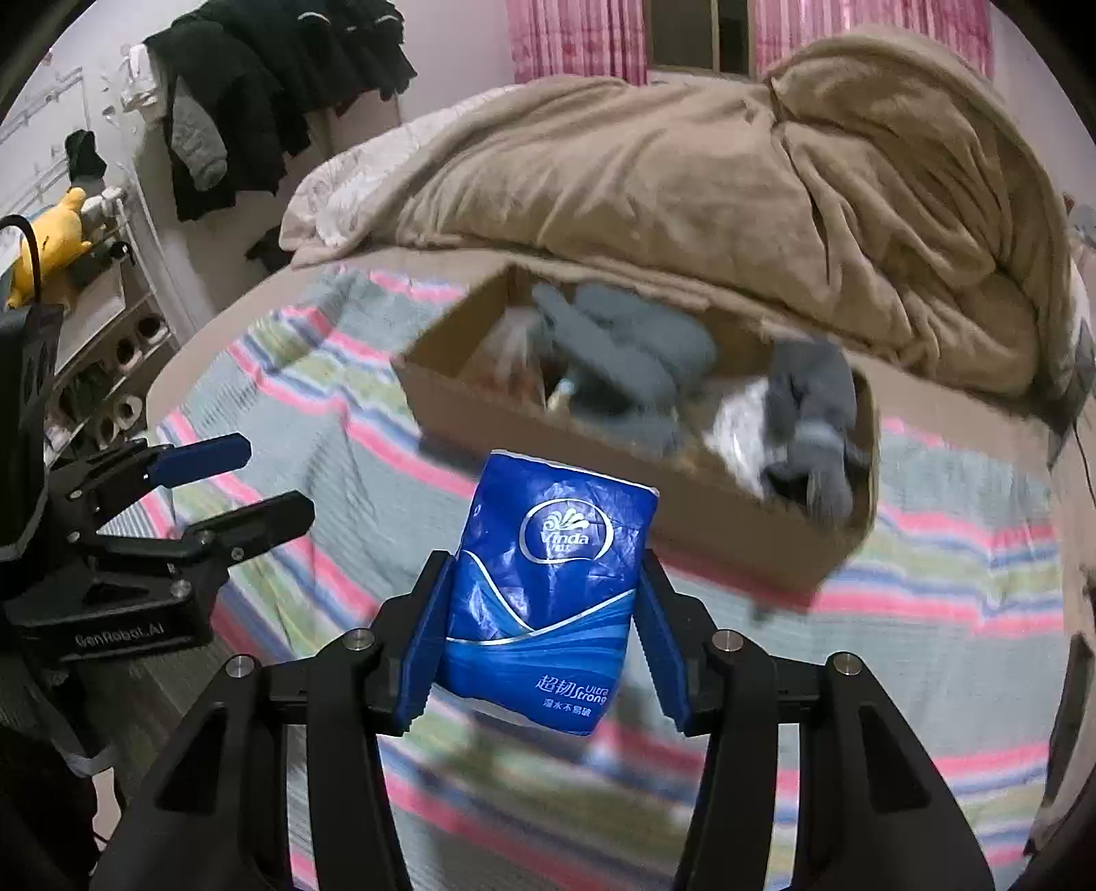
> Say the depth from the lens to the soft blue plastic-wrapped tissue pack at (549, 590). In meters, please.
Maybe 0.106 meters.
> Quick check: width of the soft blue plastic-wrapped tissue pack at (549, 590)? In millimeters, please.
50 millimeters or so.
